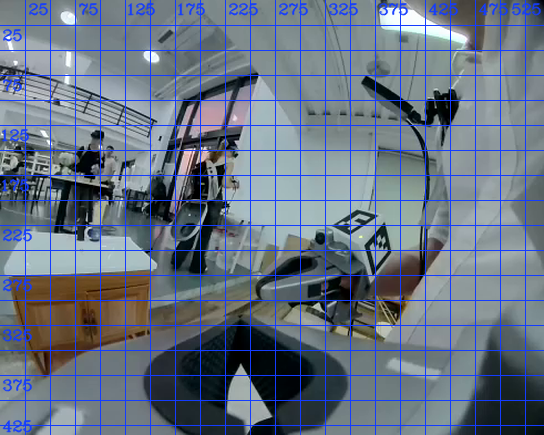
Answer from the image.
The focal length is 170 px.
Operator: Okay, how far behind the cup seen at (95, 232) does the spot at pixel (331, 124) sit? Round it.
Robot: about 1.9 metres
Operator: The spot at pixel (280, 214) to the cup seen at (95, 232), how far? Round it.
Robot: about 2.4 metres
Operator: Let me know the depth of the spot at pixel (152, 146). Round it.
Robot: about 5.2 metres
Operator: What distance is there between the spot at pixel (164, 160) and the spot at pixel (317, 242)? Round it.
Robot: about 6.6 metres
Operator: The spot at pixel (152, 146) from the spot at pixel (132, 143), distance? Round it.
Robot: about 0.8 metres
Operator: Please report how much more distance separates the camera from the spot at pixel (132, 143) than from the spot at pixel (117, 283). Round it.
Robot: about 4.2 metres
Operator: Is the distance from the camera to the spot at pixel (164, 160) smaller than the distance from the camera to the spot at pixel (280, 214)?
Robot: no
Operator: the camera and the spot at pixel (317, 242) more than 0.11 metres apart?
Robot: yes
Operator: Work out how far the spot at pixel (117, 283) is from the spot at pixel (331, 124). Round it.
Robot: about 3.1 metres
